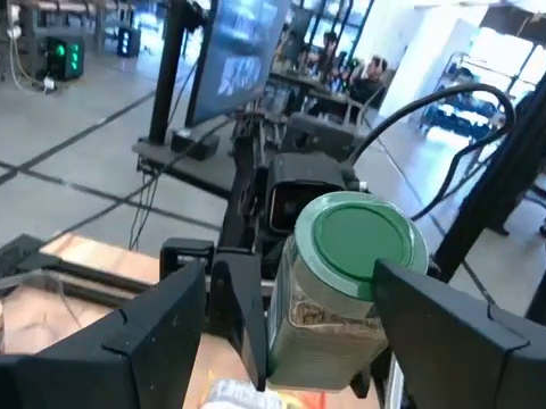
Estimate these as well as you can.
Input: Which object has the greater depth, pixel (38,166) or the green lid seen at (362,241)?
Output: pixel (38,166)
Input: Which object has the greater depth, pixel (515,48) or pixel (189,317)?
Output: pixel (515,48)
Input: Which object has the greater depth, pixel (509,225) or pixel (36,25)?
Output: pixel (509,225)
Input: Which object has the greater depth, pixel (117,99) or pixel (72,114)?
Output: pixel (117,99)
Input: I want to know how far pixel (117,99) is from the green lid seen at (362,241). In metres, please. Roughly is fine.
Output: 3.9
